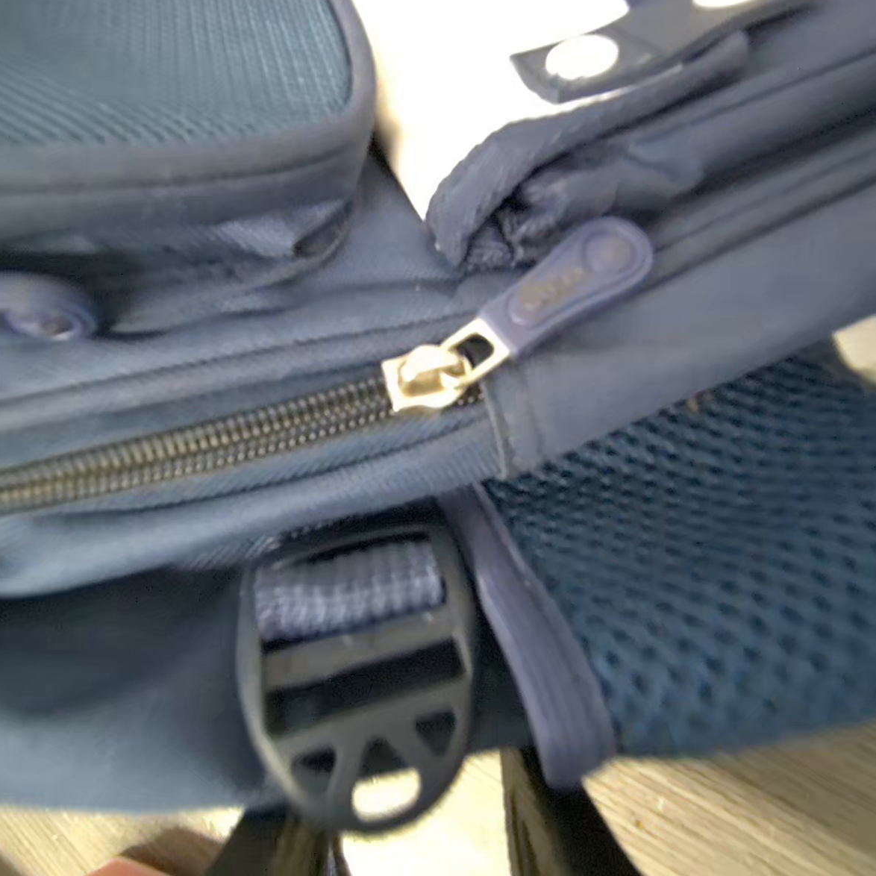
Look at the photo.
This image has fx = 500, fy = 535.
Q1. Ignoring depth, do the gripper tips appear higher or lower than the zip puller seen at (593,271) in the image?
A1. lower

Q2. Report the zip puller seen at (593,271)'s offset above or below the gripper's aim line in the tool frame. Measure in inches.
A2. up 3.0

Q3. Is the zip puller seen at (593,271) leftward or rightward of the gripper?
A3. right

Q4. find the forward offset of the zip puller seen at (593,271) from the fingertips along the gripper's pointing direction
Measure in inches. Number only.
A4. 0.2

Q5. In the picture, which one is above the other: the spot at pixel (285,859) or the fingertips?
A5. the fingertips

